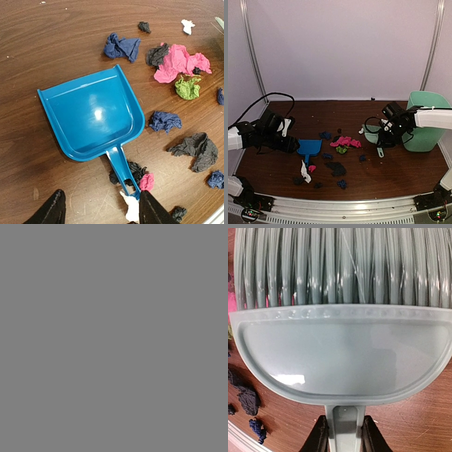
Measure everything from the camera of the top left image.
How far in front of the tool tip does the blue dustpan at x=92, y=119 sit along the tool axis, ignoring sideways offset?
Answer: 0.131 metres
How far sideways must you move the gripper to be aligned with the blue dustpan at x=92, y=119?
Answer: left: 0.014 metres
